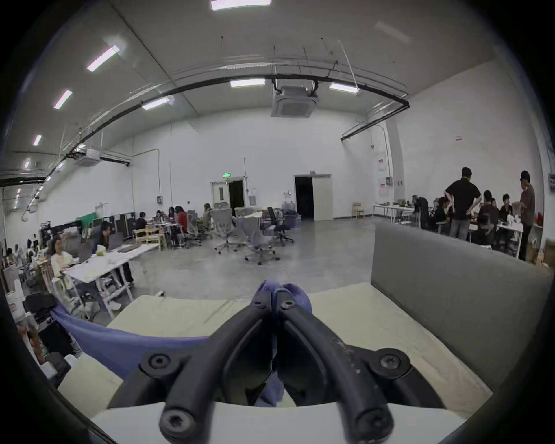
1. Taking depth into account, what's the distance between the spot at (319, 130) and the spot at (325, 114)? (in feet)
3.2 feet
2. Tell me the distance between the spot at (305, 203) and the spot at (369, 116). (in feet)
18.1 feet
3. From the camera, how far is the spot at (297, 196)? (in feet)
23.2 feet
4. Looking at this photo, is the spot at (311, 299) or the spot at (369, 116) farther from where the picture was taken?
the spot at (369, 116)
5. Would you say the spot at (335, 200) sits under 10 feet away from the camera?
no
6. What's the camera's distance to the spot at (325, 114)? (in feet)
21.1 feet
